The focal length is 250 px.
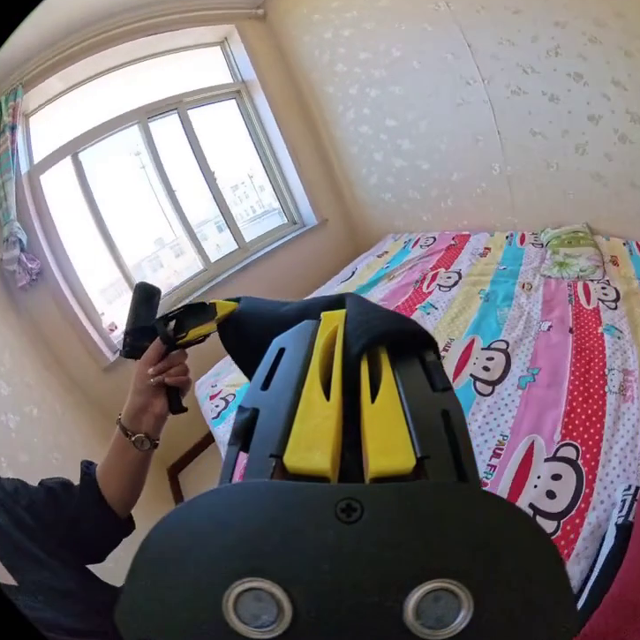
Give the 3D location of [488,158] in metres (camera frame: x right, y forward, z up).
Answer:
(0.895, 0.972, 0.890)

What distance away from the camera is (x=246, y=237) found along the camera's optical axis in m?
1.865

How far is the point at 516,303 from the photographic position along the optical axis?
2.334 feet

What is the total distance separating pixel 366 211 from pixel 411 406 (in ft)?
6.771

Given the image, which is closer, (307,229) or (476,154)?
(476,154)

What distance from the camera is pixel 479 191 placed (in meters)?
1.133

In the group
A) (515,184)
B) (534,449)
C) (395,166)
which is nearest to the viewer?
(534,449)

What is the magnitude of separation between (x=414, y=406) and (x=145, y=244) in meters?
1.921

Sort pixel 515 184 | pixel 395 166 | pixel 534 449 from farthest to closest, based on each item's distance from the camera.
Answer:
pixel 395 166
pixel 515 184
pixel 534 449

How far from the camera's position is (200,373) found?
5.182 ft

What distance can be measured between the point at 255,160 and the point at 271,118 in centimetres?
36.5

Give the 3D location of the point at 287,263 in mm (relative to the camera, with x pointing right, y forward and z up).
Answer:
(-252, 1850, 428)

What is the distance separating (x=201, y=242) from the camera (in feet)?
5.443

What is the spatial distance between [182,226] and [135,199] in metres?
0.406

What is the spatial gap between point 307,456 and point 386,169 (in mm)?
1879

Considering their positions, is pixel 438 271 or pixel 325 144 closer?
pixel 438 271

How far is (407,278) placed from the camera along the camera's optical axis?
3.831ft

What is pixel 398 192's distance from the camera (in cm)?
156.4

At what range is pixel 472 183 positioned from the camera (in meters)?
1.135

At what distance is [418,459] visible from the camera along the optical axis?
2.30 inches

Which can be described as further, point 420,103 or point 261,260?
point 261,260

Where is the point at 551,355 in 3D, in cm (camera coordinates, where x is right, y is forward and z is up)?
(64.0, 49.2, -10.0)

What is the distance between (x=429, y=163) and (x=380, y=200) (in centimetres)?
51.2
